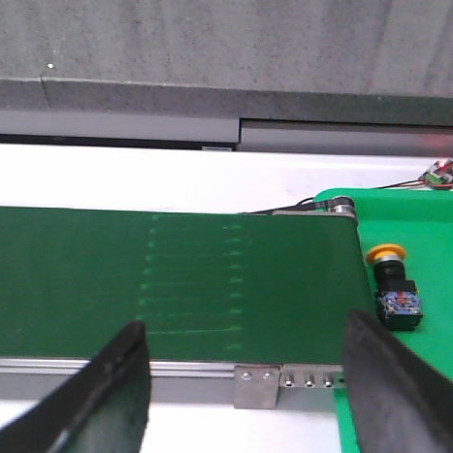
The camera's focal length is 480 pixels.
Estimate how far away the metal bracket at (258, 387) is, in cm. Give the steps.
Real size ~ 3.3 cm
Endpoints: (234, 387), (277, 387)
Size in pixels = 277 - 234 = 43 px
Depth = focal length * real size / size in pixels = 480 * 3.3 / 43 = 36.8 cm
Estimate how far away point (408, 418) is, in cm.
7.5
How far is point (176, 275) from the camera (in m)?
0.389
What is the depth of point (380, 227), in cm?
52.3
